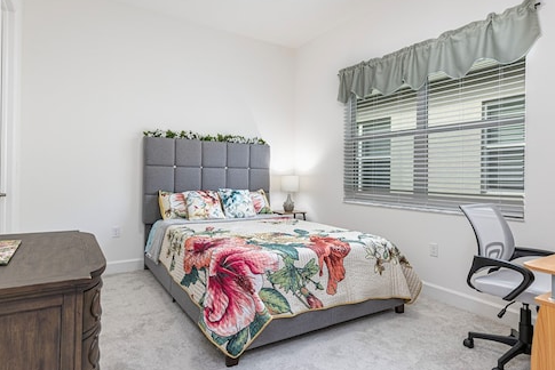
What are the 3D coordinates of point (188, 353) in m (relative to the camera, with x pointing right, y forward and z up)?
(-0.55, 2.07, -1.03)

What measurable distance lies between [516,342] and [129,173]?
357 centimetres

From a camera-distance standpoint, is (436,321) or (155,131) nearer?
(436,321)

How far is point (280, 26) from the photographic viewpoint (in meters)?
4.14

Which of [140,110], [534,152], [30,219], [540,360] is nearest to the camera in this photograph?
[540,360]

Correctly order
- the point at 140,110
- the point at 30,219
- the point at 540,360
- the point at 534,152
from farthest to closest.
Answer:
1. the point at 140,110
2. the point at 30,219
3. the point at 534,152
4. the point at 540,360

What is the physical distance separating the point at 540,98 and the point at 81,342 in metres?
3.08

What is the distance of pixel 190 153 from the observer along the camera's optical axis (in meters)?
3.87

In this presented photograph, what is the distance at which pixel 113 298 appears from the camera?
2873 mm

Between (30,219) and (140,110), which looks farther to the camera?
(140,110)

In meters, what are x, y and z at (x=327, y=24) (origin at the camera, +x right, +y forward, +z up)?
(0.60, 4.09, 1.95)

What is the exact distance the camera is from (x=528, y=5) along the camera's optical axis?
2512 mm

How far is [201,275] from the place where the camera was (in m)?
2.21

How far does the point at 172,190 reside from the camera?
376 centimetres

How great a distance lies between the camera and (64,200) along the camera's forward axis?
10.7ft

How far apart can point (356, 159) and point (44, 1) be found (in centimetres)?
364

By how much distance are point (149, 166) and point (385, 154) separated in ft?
8.34

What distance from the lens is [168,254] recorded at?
2908mm

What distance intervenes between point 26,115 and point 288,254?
2850 millimetres

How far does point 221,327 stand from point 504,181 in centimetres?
237

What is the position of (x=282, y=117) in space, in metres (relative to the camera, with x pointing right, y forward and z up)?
(0.05, 4.79, 0.97)

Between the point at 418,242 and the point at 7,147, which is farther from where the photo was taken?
the point at 418,242

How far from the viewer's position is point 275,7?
365 centimetres
